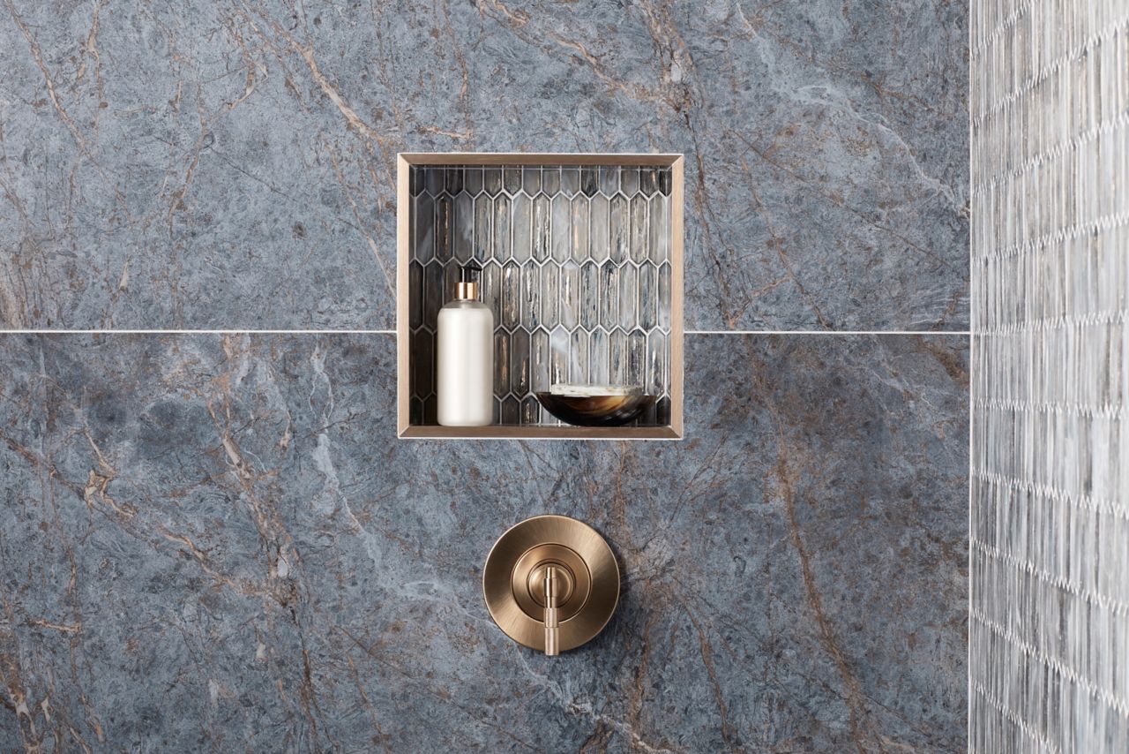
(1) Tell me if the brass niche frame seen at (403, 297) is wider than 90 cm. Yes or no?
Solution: no
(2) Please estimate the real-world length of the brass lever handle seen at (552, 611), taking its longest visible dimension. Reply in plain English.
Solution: The longest measurement of the brass lever handle seen at (552, 611) is around 11 cm.
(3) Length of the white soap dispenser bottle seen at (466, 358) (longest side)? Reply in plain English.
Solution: The real-world length of the white soap dispenser bottle seen at (466, 358) comes to approximately 19 cm.
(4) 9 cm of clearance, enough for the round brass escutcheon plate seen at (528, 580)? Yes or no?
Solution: no
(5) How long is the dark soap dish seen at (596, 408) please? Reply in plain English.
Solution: The span of the dark soap dish seen at (596, 408) along its longest direction is 13 cm.
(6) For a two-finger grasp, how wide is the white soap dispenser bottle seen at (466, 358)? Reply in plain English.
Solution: Measured across, the white soap dispenser bottle seen at (466, 358) comes to 7 cm.
